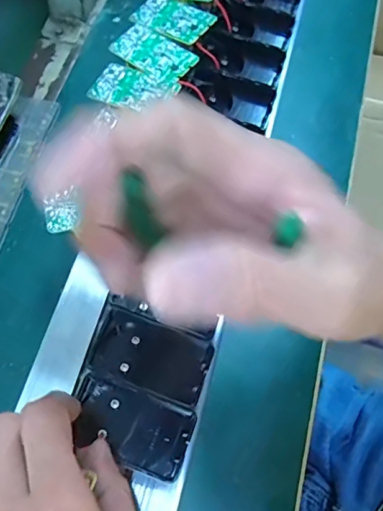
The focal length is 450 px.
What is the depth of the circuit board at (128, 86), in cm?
33.9
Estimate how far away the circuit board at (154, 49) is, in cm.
35.1
